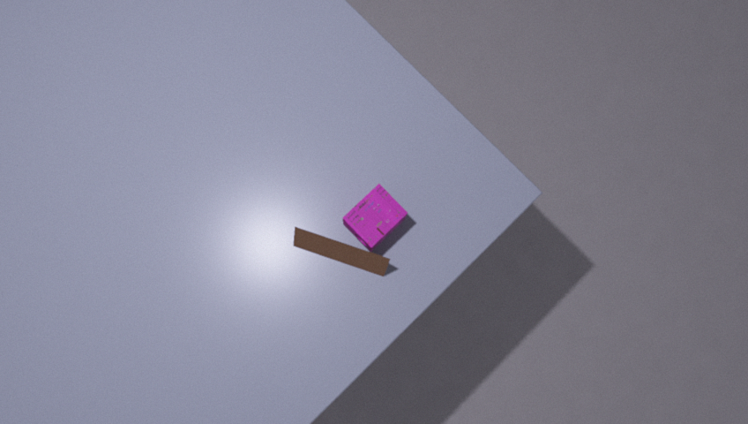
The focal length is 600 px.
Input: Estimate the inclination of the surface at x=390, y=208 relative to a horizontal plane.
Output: about 0°
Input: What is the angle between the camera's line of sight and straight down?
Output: about 11°
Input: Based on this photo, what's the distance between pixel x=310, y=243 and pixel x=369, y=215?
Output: about 0.10 m
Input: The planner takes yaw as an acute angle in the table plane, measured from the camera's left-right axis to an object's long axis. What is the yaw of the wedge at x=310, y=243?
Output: about 19°
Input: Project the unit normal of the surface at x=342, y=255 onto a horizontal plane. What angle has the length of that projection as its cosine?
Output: about 23°
